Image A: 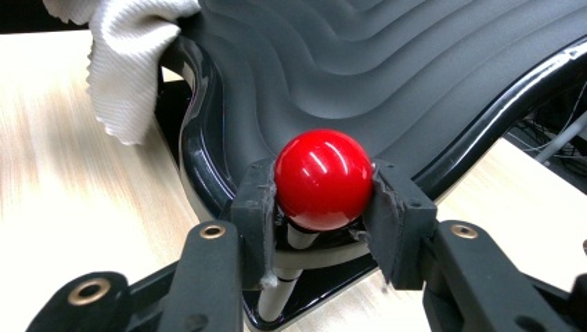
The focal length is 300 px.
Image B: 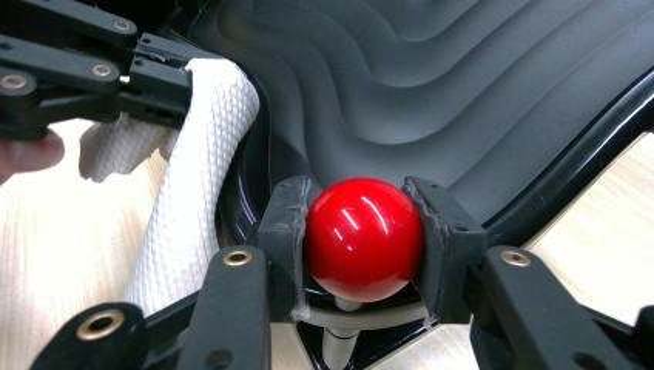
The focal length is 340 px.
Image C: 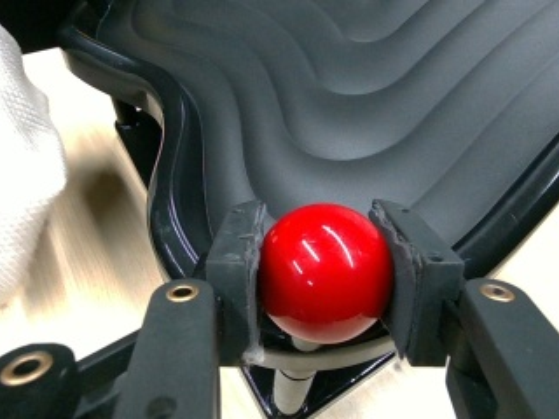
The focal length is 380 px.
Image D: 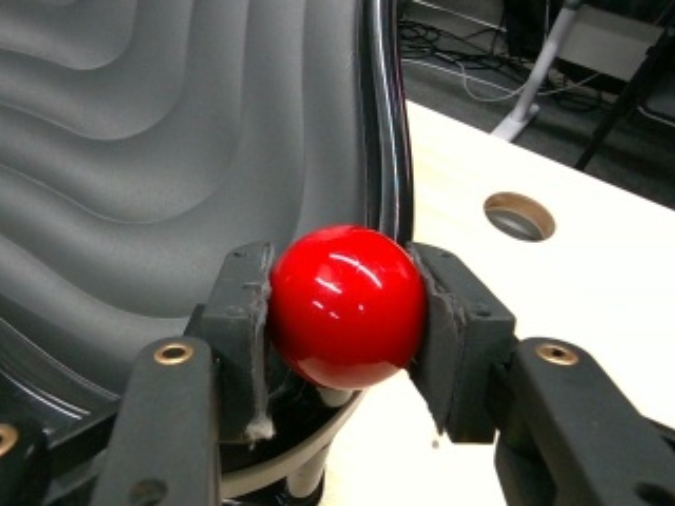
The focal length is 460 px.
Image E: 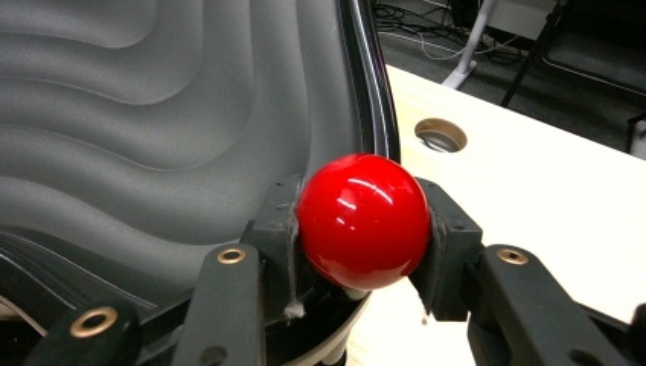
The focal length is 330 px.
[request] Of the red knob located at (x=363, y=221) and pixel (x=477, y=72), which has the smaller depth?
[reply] red knob located at (x=363, y=221)
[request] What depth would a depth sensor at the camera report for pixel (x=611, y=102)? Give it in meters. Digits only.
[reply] 1.484
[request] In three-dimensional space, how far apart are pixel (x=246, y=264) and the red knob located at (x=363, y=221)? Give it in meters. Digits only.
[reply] 0.028
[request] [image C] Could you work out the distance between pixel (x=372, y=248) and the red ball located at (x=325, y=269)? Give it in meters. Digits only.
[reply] 0.011
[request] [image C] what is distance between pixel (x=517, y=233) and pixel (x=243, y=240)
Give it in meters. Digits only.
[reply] 0.077
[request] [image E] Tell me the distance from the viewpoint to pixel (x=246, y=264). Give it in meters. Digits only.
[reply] 0.067
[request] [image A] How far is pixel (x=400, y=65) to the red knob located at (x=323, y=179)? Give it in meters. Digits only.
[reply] 0.108
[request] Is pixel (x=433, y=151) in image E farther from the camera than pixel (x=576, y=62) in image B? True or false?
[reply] true
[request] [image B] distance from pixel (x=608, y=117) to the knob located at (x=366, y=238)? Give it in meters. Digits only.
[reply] 0.093
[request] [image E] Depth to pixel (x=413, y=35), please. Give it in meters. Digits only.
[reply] 1.807
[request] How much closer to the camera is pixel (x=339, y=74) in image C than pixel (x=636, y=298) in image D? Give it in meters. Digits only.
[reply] 0.139
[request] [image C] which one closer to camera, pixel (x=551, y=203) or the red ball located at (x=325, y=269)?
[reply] red ball located at (x=325, y=269)
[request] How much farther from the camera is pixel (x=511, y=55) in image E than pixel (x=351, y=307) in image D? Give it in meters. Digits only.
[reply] 1.636
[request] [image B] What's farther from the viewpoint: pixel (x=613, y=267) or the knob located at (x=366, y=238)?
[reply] pixel (x=613, y=267)
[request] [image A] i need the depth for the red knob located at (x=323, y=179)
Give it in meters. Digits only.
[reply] 0.078
